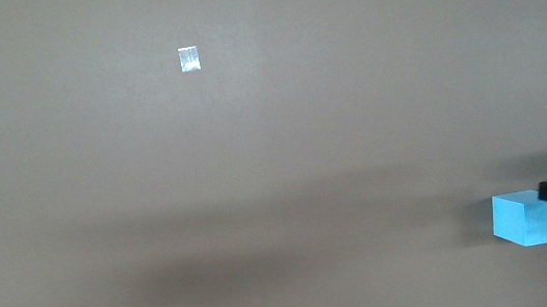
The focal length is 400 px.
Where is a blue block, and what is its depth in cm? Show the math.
Pixel: (525, 219)
Opposite edges: (524, 192), (524, 245)
Size in pixels = 245 - 192 = 53 px
Physical size: about 7.7 cm
Distance = focal length * physical size / size in pixels = 400 * 7.7 / 53 = 58.1 cm
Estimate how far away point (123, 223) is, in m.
0.555
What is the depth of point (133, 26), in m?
0.506
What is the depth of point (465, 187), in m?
0.574
